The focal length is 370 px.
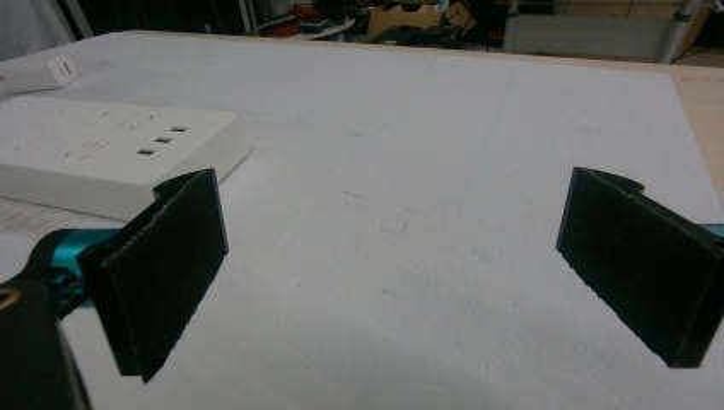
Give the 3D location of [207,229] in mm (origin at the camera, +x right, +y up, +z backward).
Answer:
(-37, -6, -88)

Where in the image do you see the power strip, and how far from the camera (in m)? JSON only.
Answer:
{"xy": [110, 154], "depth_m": 0.212}

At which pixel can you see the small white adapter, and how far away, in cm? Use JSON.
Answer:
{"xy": [40, 72], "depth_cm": 40.3}

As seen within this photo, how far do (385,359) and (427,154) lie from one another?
14.6cm

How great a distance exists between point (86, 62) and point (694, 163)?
658 mm

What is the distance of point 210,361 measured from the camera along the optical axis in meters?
0.139

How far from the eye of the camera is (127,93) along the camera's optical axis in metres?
0.386

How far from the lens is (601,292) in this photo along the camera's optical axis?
0.082m

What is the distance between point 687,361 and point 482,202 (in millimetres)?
140

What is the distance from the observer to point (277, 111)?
0.318 m

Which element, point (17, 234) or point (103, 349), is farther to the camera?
point (17, 234)

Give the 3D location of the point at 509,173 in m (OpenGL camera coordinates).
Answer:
(0.088, 0.018, -0.220)

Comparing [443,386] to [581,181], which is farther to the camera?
[443,386]

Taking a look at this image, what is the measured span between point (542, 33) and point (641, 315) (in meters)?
1.824

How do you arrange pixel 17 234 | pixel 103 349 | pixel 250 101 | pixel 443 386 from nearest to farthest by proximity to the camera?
pixel 443 386
pixel 103 349
pixel 17 234
pixel 250 101

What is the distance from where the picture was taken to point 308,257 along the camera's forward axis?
0.178m

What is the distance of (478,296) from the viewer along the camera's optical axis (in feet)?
0.503

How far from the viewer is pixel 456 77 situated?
0.350 meters

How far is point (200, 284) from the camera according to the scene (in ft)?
0.274
